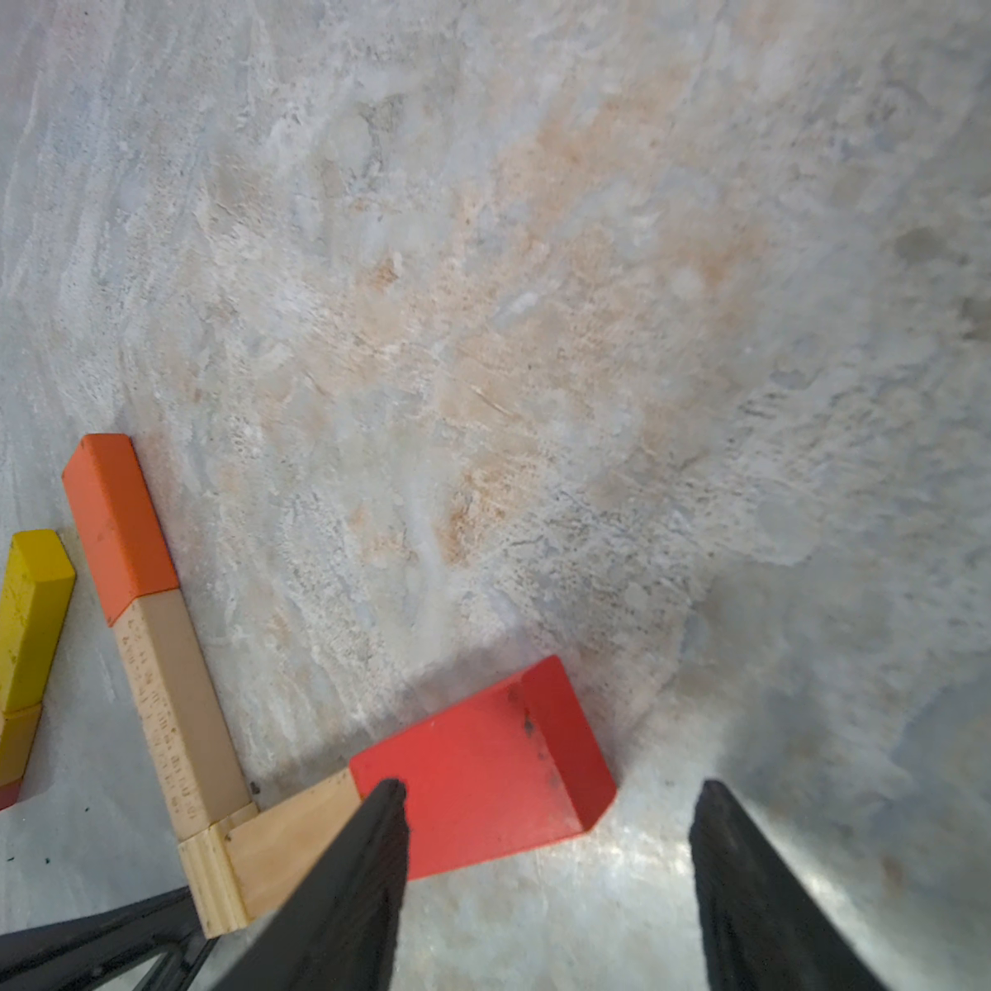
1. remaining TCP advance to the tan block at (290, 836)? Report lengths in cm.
3.6cm.
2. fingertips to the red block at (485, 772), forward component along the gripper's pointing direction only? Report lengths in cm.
1.6cm.
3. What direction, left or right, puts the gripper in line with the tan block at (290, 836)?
Left.
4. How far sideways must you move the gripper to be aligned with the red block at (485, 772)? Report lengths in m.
Left 0.015m.
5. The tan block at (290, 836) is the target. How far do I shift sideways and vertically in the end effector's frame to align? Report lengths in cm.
Left 7.5cm, then down 6.1cm.
